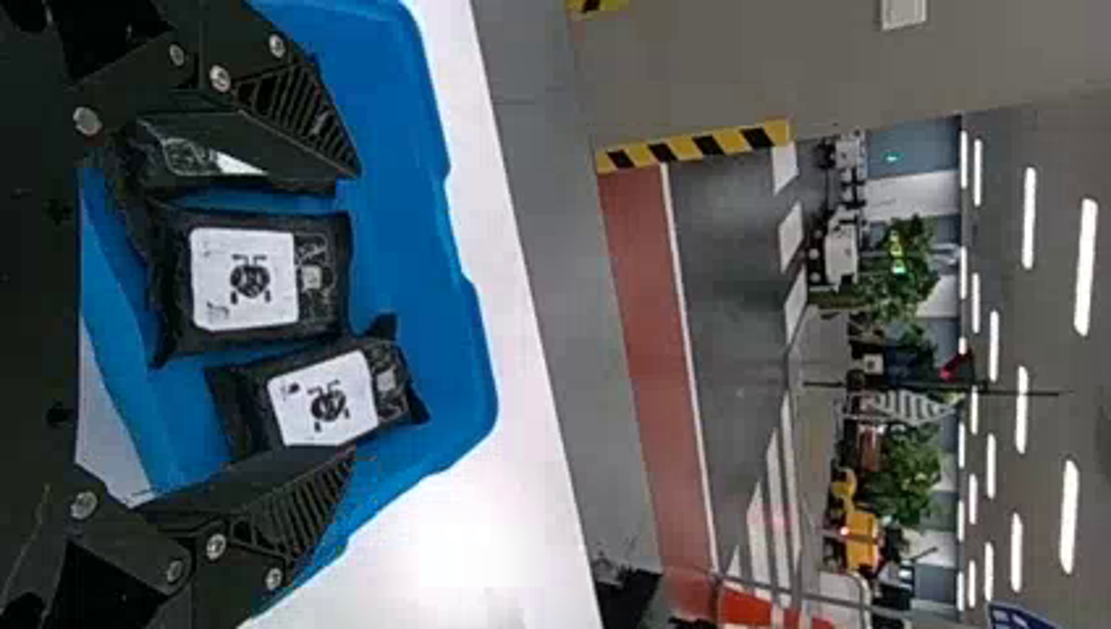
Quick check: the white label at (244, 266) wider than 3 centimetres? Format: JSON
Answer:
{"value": true}
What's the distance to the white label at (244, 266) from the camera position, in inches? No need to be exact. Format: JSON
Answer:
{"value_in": 13}
